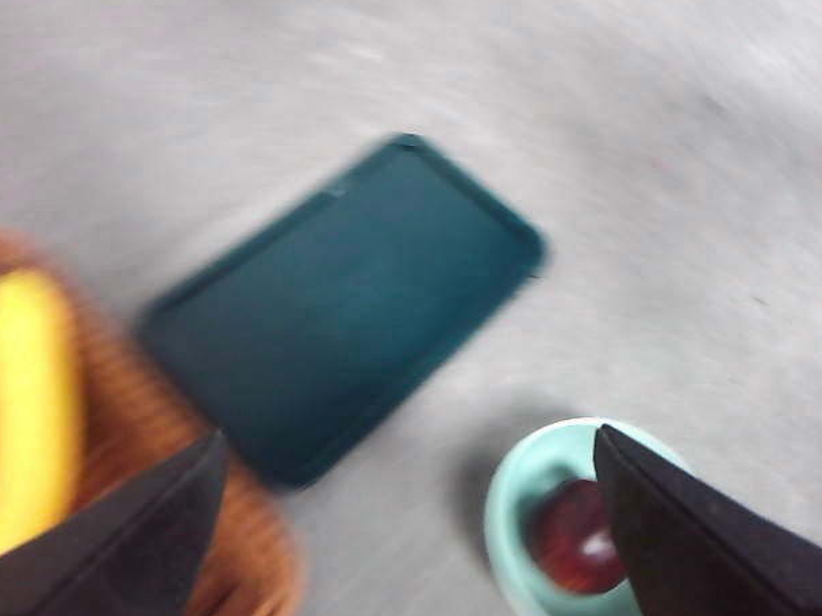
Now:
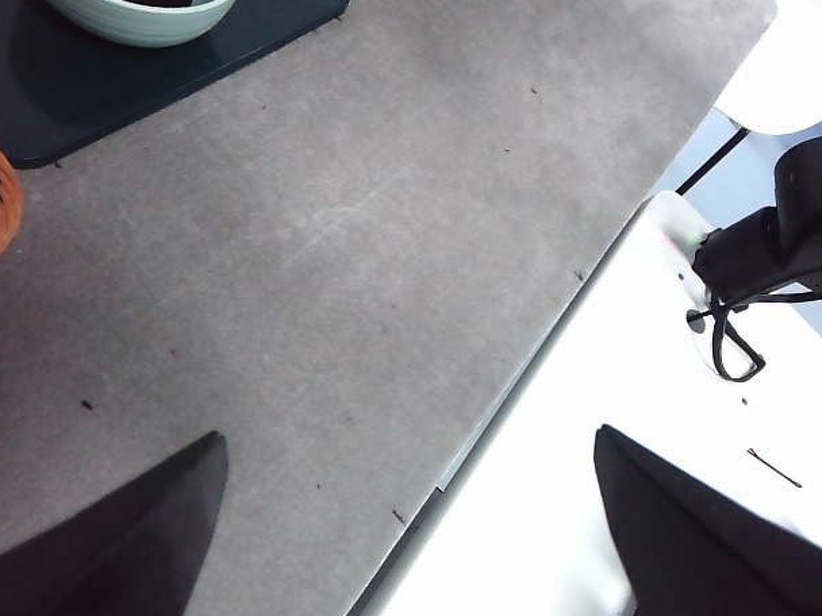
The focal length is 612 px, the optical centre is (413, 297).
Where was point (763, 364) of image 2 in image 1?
out of view
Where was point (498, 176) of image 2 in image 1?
[726, 416]
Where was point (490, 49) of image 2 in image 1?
[702, 265]
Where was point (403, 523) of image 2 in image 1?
out of view
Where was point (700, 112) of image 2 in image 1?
out of view
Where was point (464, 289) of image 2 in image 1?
hidden
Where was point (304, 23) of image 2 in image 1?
[509, 296]
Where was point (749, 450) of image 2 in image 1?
out of view
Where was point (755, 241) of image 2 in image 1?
out of view
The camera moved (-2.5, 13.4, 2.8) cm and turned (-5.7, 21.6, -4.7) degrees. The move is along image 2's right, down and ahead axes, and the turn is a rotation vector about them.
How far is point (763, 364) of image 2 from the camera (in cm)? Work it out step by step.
In image 1: out of view, so can't triangulate
Depth by eye: about 49.2 cm
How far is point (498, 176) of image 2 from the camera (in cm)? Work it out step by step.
In image 1: (726, 416)
Lens distortion: small
Corrected for the turn = (726, 416) rotated by (5.7, -21.6, 4.7) degrees = (463, 358)
Shift in y = 358 - 176 = 182 px
Pixels from centre = 358 - 297 = 61 px
Depth = (focal length * move down - pixels from centre * move ahead) / shift = (612 * 13.4 - 61 * 2.8) / 182 = (8200.8 - 170.8) / 182 = 8030 / 182 = 44.1 cm
